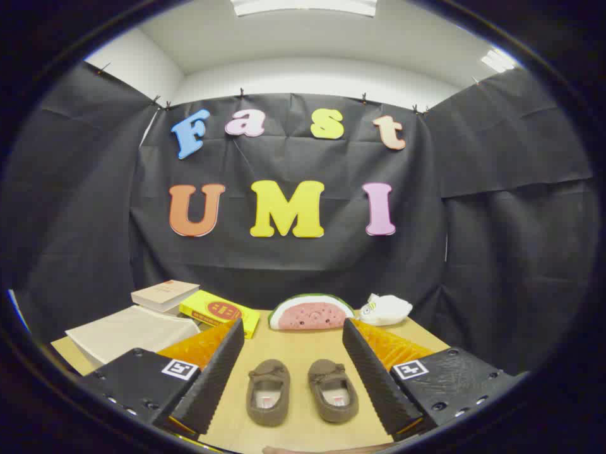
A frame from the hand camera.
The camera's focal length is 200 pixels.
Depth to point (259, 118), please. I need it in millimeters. 1069 mm
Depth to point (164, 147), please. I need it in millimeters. 1032 mm
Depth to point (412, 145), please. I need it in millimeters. 1069 mm
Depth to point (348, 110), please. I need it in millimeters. 1107 mm
